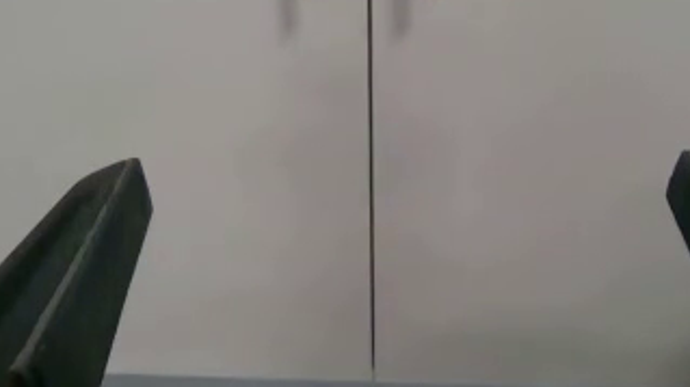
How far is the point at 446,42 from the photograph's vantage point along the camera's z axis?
0.495 m

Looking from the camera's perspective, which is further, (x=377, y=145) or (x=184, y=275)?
(x=184, y=275)

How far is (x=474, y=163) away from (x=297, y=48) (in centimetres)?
16.4

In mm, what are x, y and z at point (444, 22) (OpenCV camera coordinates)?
(68, -116, 486)

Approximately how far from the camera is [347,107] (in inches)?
20.97

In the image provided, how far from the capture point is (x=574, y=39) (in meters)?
0.488

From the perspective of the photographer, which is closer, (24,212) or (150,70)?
(150,70)

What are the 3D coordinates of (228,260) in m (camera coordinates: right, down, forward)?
(-0.103, 0.060, 0.636)

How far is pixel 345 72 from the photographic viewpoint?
515mm

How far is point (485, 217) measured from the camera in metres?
0.588

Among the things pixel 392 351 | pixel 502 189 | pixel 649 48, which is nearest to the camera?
pixel 649 48

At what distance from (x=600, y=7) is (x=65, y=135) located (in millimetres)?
407

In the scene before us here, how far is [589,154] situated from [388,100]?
162 millimetres

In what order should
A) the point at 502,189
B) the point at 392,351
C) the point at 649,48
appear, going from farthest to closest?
the point at 392,351 → the point at 502,189 → the point at 649,48

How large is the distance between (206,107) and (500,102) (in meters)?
0.219

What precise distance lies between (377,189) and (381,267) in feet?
0.284

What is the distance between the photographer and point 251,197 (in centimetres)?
59.1

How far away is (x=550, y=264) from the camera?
0.616m

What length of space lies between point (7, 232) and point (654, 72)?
54.7 cm

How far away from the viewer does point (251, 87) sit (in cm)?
52.7

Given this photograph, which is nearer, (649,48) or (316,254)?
(649,48)

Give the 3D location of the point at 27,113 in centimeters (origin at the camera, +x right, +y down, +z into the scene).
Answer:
(-24.4, -6.2, 55.3)

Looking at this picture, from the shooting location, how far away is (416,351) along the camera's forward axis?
696mm
